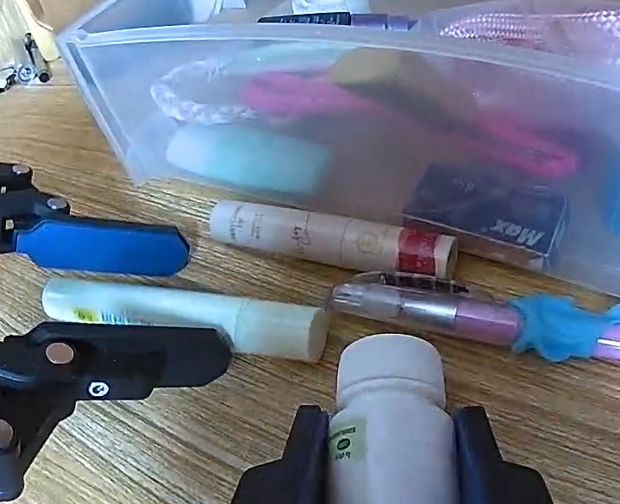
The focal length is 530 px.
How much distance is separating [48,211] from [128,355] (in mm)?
64

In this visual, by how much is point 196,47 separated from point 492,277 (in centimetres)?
11.2

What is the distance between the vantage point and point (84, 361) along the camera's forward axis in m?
0.118

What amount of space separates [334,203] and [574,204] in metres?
0.080

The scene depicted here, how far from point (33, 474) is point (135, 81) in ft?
0.443

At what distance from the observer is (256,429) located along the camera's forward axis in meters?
0.141

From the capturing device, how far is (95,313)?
0.545ft

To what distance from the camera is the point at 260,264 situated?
0.182 metres

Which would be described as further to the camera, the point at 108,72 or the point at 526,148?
the point at 108,72

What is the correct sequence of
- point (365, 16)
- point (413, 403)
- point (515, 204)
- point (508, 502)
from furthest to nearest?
point (365, 16), point (515, 204), point (413, 403), point (508, 502)

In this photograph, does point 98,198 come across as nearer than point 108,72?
No

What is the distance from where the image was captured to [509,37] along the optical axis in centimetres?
13.1

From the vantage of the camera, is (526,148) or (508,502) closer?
(508,502)

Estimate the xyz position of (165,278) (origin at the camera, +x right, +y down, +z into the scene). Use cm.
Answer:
(-5.3, 0.9, 18.8)

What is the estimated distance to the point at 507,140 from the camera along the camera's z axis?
0.385ft

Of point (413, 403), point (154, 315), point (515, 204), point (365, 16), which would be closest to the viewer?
point (413, 403)

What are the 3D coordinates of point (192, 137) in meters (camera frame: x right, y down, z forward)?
(-0.043, -0.041, 0.187)

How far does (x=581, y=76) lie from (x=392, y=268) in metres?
0.079

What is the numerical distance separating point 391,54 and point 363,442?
8.4cm

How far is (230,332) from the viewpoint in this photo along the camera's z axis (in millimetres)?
148

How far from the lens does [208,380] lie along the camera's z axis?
145 millimetres

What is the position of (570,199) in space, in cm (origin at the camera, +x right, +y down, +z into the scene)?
(6.4, -1.4, 12.1)

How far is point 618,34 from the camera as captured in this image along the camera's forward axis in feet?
0.308
